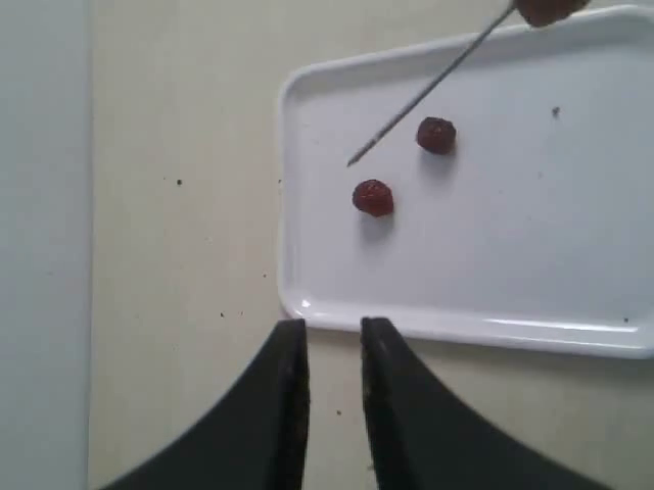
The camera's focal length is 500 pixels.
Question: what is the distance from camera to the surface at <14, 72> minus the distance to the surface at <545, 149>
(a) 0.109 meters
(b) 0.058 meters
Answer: a

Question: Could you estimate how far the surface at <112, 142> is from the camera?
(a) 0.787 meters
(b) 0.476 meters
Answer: b

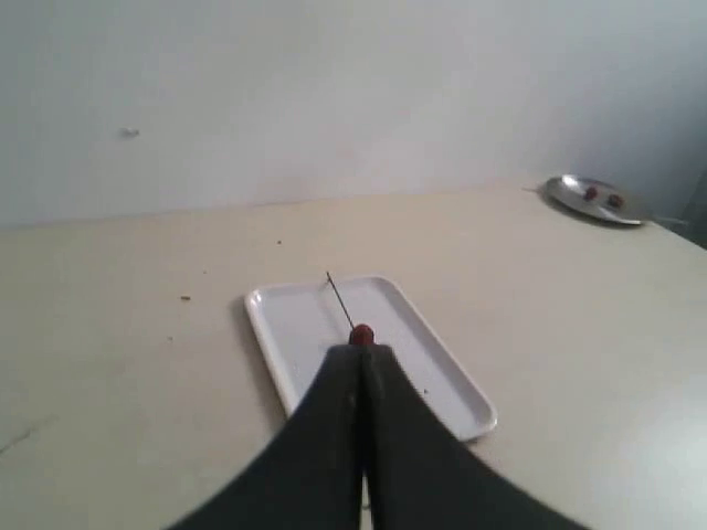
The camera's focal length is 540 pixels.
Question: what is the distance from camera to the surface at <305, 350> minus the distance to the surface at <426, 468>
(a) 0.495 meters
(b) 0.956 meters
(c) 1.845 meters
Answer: a

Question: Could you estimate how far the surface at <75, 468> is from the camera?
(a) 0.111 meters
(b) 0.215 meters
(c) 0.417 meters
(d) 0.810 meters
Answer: c

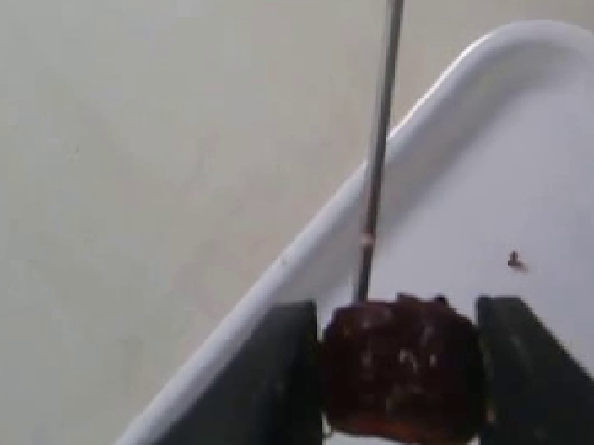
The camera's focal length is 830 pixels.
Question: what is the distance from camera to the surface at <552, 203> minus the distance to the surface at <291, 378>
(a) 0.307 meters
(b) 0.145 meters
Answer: b

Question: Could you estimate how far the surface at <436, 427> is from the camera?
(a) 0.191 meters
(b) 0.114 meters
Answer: b

